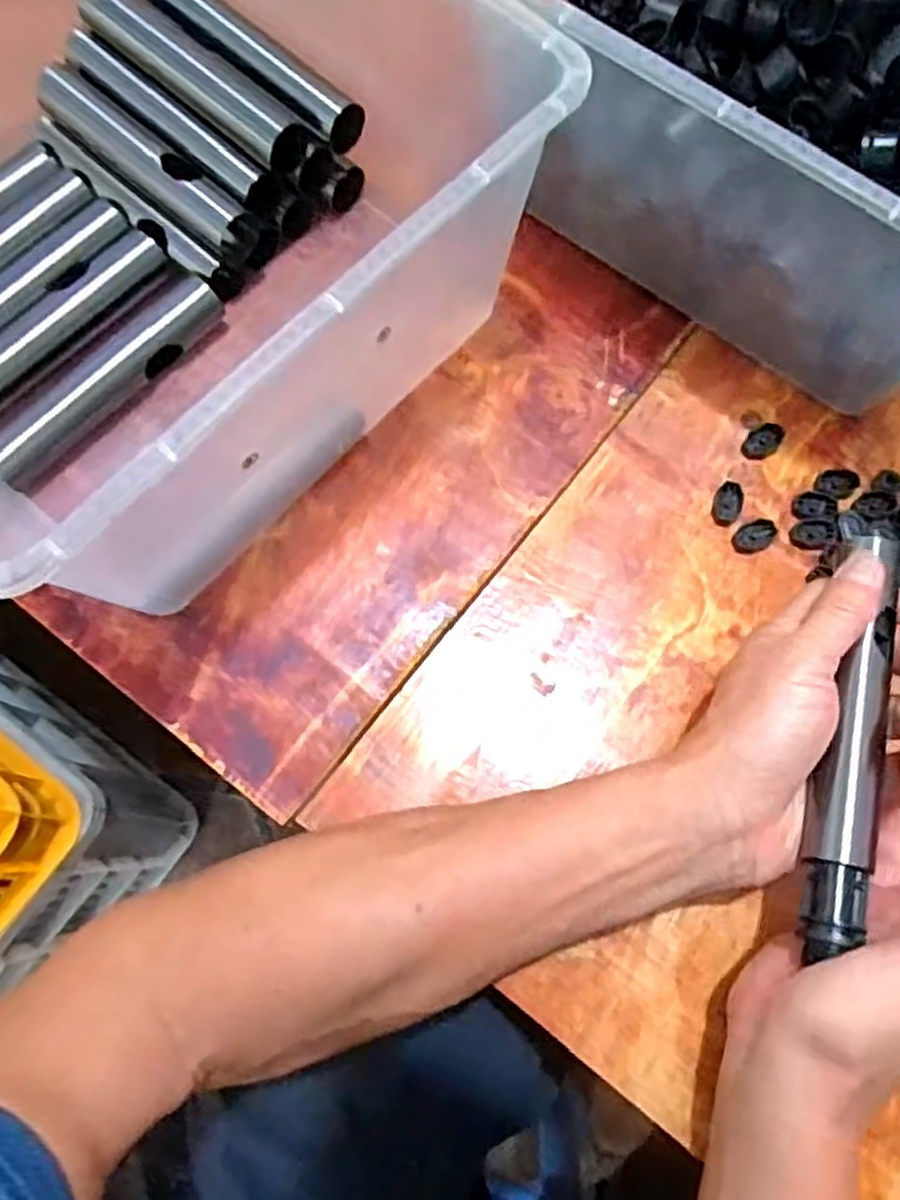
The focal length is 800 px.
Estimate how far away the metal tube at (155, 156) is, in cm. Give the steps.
Opposite edges: (41, 77), (261, 252)
Physical span ≈ 14.7 cm
Span in pixels = √((261 − 41)² + (252 − 77)²) = 281 px
Distance = focal length × physical span / span in pixels = 800 × 14.7 / 281 = 41.9 cm
